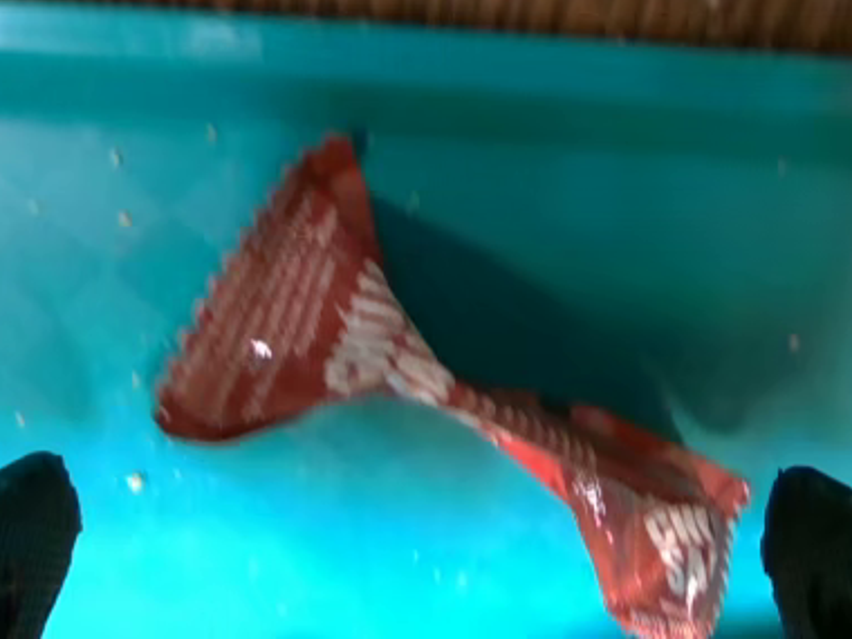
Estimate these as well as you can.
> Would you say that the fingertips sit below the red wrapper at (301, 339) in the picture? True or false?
true
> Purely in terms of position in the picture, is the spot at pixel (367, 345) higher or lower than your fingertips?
higher
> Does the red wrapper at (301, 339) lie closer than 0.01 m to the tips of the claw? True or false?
false
